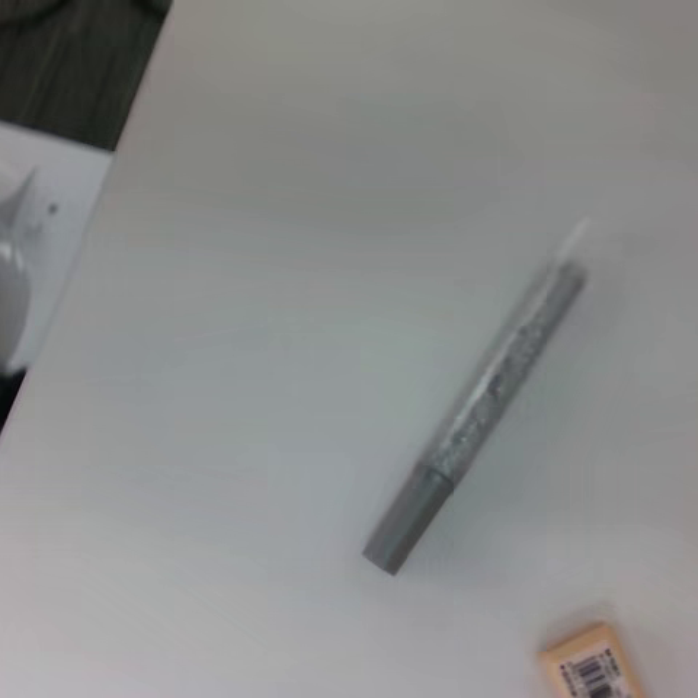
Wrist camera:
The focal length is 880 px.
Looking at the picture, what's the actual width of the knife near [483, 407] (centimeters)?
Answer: 1.3 centimeters
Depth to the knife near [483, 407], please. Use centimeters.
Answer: 27.0 centimeters
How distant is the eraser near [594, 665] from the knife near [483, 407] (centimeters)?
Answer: 8.1 centimeters
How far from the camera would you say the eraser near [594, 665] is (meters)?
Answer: 0.259 meters
